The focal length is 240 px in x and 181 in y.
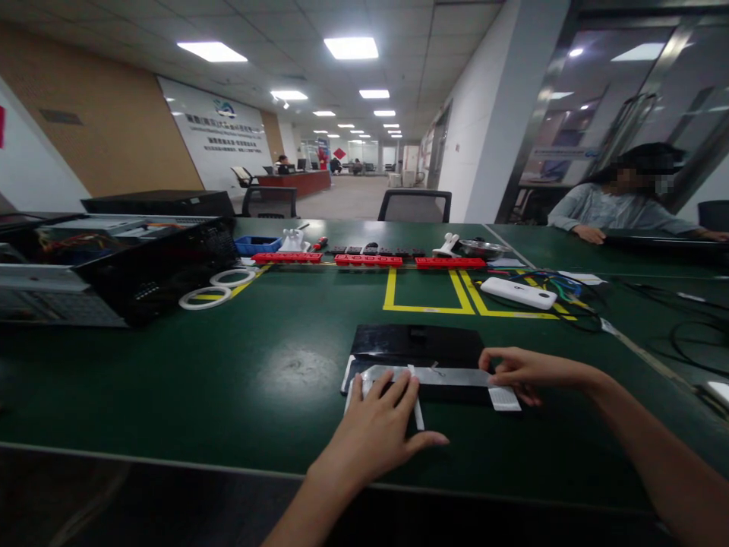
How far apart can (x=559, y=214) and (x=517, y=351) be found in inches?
50.00

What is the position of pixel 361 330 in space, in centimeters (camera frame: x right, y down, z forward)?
(-0.5, 14.0, 44.8)

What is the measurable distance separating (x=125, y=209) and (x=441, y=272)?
1.21 meters

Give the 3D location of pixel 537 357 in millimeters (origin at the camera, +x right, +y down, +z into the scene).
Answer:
(219, 142, 296)

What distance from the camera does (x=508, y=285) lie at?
55.2cm

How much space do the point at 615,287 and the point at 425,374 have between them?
23.45 inches

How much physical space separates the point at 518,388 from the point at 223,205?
155.3 centimetres

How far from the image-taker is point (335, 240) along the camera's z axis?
3.74 metres

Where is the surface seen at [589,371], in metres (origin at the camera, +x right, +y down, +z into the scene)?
(0.254, 0.148, 0.261)

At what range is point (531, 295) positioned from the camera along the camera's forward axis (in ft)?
1.69

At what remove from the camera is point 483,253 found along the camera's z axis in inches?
29.06

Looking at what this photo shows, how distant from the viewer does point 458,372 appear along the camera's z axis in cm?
34.9

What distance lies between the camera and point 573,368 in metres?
0.27

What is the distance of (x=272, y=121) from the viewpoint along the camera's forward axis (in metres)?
6.72

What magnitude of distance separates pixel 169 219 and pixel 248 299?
1.430 ft

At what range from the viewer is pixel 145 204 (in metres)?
1.00

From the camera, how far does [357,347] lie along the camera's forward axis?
409mm
